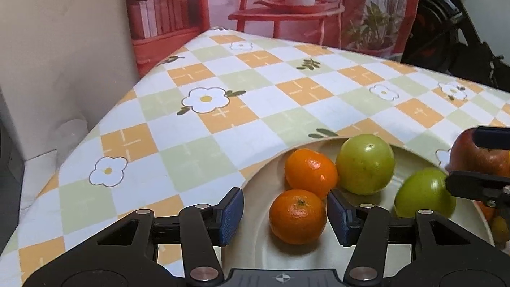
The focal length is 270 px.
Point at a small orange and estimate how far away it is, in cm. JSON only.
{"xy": [298, 216], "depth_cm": 15.9}
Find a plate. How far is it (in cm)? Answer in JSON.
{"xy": [253, 247], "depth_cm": 16.1}
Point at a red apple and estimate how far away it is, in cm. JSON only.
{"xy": [468, 157], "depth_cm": 20.1}
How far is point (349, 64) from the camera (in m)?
0.423
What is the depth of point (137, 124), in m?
0.262
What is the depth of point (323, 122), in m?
0.291
